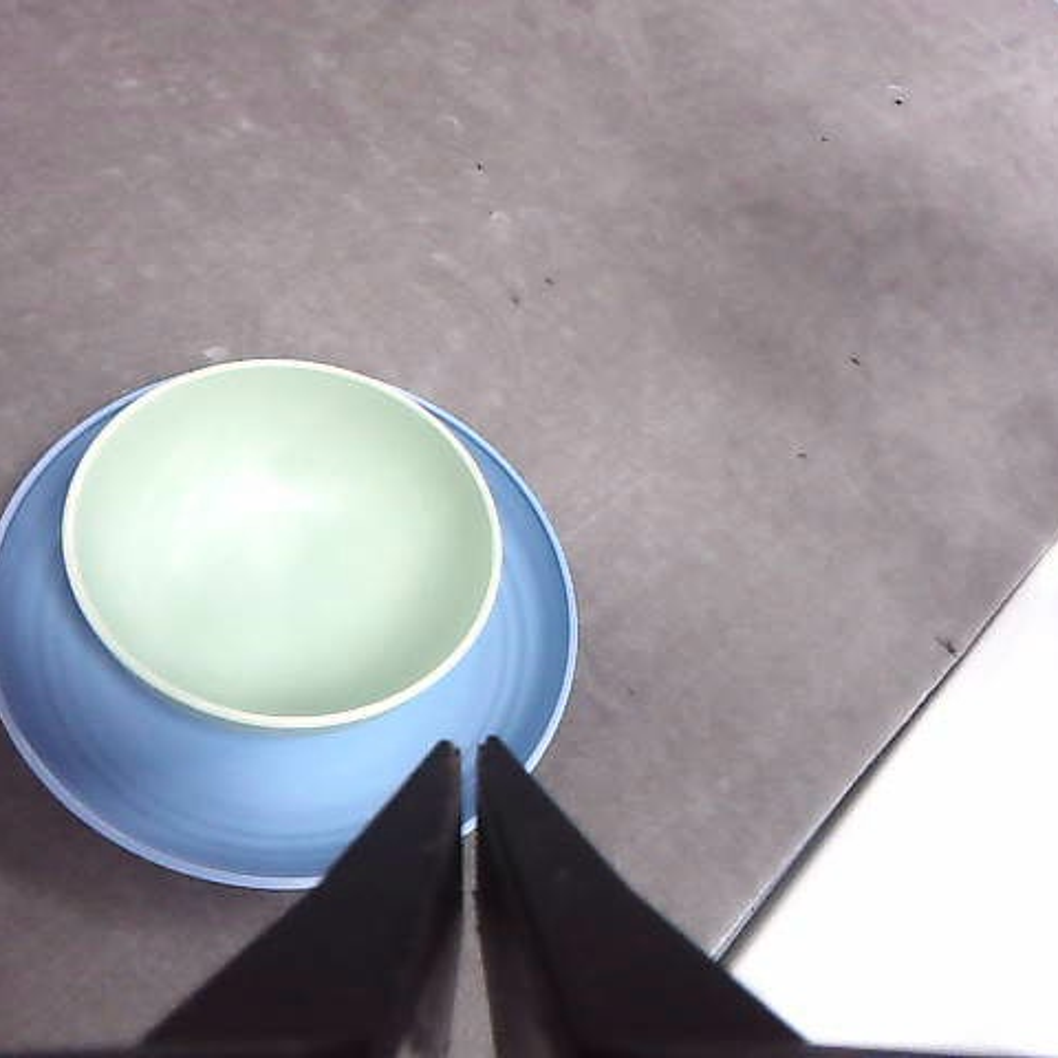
Operator: I'd like to know the width of the pale mint-green ridged ceramic bowl at 285,545. Answer in inches.
Robot: 5.6 in
Operator: Between the pale mint-green ridged ceramic bowl at 285,545 and the blue plate at 212,799, what's closest to the camera?
Robot: the blue plate
Operator: Find the real distance, not the image one, between the blue plate at 212,799 and the pale mint-green ridged ceramic bowl at 285,545. Answer in inches.
Robot: 3.9 in
